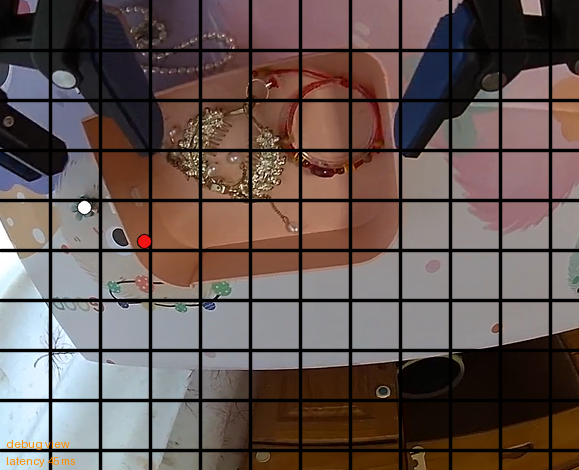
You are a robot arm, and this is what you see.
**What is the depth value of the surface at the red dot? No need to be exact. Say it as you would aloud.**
twenty-three centimetres

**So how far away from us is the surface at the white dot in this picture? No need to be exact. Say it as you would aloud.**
twenty-six centimetres

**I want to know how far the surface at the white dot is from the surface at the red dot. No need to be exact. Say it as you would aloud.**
eight centimetres

